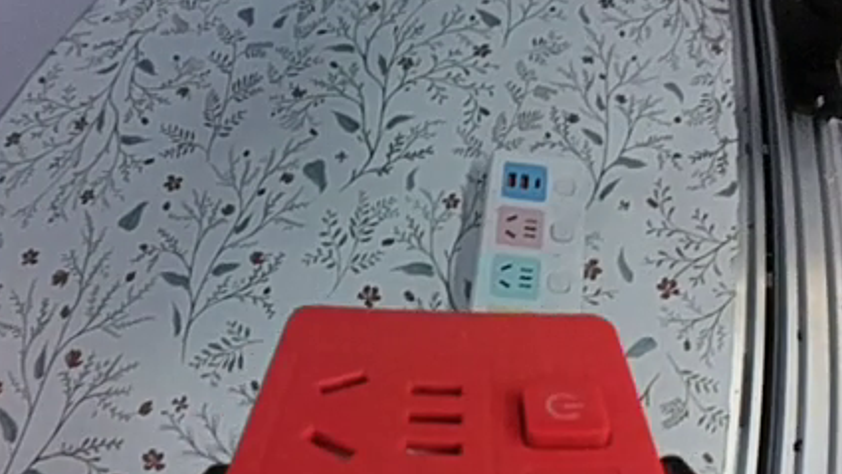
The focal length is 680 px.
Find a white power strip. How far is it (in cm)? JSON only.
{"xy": [535, 193], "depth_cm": 51.2}
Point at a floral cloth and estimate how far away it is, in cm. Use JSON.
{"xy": [262, 131], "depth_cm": 58.2}
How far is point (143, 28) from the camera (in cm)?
66.6
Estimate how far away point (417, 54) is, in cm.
64.7
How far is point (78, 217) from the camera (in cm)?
51.9
